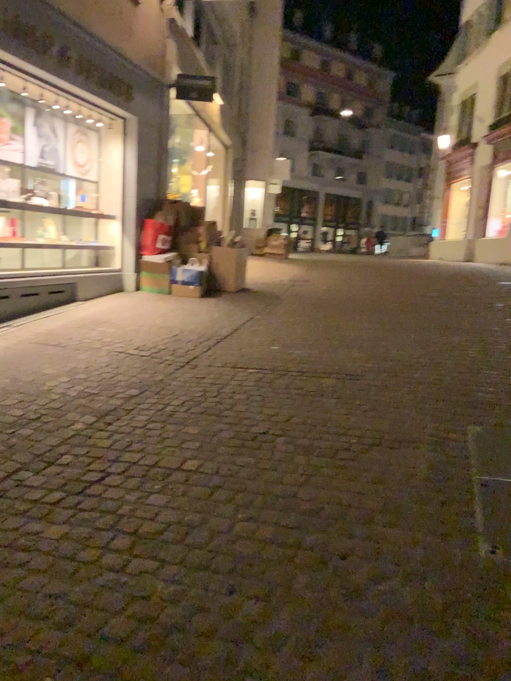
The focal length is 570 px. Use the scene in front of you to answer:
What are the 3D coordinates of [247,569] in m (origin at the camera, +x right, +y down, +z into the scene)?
(-0.02, 0.83, 1.99)

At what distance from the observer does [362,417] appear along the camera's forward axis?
132 inches

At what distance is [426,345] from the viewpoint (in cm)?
489

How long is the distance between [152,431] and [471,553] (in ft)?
5.94

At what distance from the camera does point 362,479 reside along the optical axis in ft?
8.57

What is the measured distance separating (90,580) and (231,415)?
5.18 feet

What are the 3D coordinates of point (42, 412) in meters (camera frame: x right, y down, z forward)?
(-1.29, 0.48, 3.46)

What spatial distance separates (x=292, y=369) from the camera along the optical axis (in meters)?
4.30

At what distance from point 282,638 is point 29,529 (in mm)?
1162

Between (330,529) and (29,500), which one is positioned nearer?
(330,529)

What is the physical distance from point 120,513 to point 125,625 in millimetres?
674

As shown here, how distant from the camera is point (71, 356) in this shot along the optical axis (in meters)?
4.52

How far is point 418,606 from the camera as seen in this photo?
1.79 meters

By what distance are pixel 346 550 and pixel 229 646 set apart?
617mm

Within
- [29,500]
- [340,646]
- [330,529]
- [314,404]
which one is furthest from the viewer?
[314,404]

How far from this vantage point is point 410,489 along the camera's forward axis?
251cm

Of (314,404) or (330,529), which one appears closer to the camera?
(330,529)

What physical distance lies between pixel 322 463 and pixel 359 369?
1597mm

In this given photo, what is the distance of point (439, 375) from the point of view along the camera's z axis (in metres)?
4.09

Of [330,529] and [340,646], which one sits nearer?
[340,646]

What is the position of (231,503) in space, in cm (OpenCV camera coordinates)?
(-10, 73, 244)

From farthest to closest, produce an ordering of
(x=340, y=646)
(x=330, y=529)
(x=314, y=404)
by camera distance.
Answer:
(x=314, y=404)
(x=330, y=529)
(x=340, y=646)

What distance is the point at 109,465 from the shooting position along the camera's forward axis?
2.81 metres
